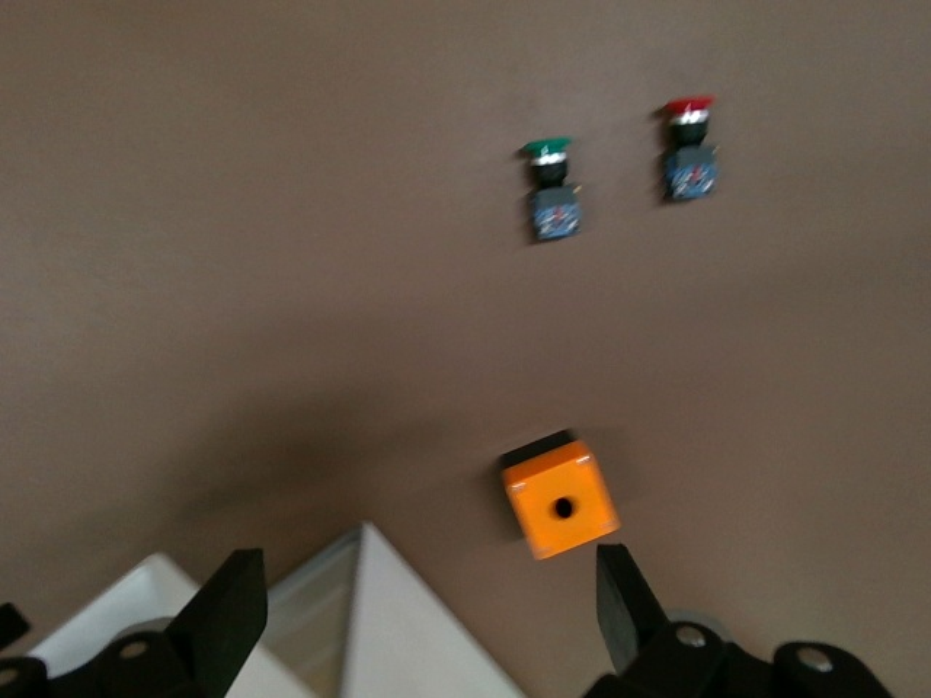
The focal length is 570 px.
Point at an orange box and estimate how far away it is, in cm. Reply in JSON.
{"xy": [557, 493], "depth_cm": 47.3}
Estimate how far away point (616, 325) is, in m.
0.508
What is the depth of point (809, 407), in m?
0.542
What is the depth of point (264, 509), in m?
0.521
